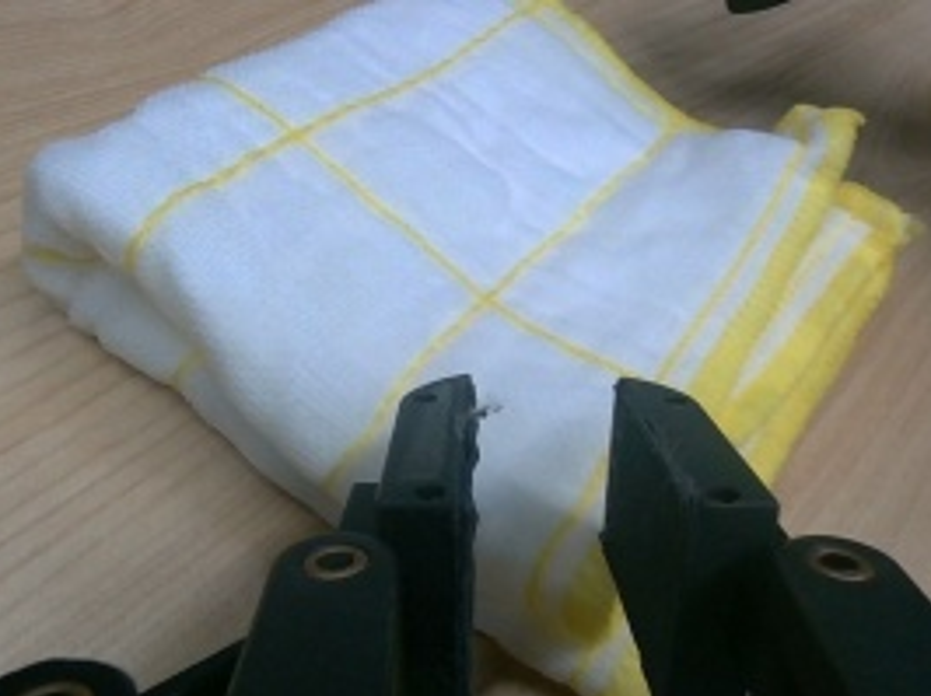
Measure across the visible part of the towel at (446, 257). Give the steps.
True size ≈ 13.3 cm
Edges: (155, 94), (790, 449)
Apparent size = √((790 - 155)² + (449 - 94)²) = 727 px
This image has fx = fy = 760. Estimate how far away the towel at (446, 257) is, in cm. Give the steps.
Depth = focal length · true size / apparent size = 760 · 13.3 / 727 = 13.9 cm
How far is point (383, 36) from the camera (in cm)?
16.5
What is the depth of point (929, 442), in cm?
17.1
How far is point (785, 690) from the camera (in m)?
0.066
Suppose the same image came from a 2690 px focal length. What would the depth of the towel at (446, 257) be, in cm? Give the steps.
Depth = focal length · true size / apparent size = 2690 · 13.3 / 727 = 49.2 cm
